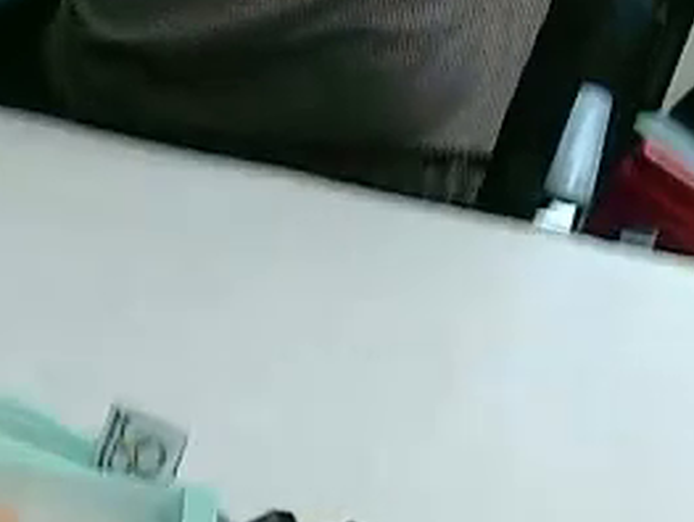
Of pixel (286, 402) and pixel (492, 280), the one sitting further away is pixel (492, 280).
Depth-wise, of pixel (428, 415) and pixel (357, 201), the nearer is pixel (428, 415).
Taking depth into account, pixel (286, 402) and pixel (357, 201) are 15.4 centimetres apart.
